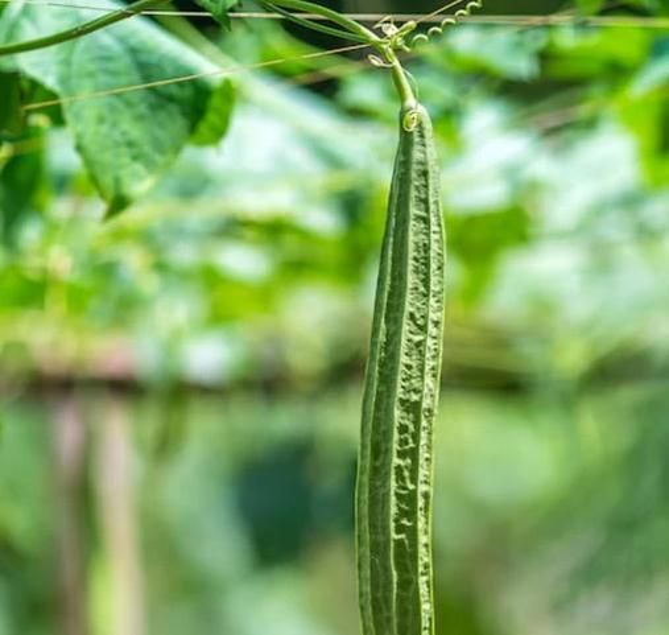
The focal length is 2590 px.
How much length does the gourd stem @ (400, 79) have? 0.04 m
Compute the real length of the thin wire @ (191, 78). 0.21 m
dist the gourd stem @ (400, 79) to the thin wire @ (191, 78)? 0.23 m
